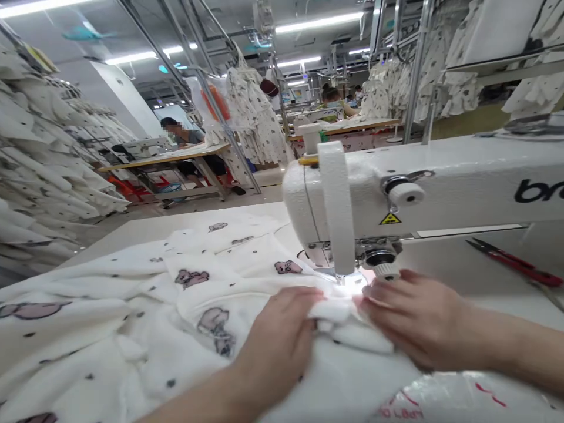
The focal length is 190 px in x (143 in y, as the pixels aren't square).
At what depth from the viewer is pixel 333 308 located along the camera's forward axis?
0.177 meters

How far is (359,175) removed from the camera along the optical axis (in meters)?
0.109

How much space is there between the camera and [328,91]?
70.50 inches

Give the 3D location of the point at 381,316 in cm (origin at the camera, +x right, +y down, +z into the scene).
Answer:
(9.1, 12.7, 16.0)

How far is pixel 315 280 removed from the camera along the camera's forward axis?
25.2 cm

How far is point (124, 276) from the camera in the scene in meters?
0.338

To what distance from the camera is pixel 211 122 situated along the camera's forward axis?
6.029 feet

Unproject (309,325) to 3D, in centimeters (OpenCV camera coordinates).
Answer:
(2.7, 14.5, 17.8)

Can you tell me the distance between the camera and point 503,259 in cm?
21.1

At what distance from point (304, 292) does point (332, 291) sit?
4.8 cm

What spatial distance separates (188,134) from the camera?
2.212m

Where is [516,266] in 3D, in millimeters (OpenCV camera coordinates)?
(300, 93, 198)

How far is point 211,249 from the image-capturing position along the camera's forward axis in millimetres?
376
